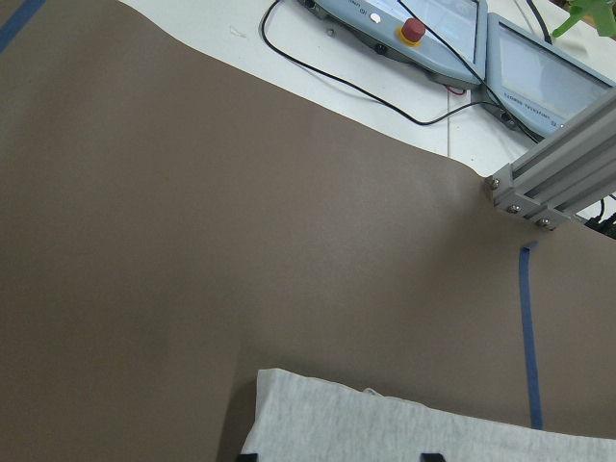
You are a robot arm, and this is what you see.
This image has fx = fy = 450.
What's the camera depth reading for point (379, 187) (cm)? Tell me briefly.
Maybe 34.3 cm.
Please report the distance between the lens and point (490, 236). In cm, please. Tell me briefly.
Somewhere near 36.4 cm.
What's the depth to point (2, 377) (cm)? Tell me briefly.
It's roughly 19.9 cm from the lens.
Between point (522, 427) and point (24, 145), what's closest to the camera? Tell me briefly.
point (24, 145)
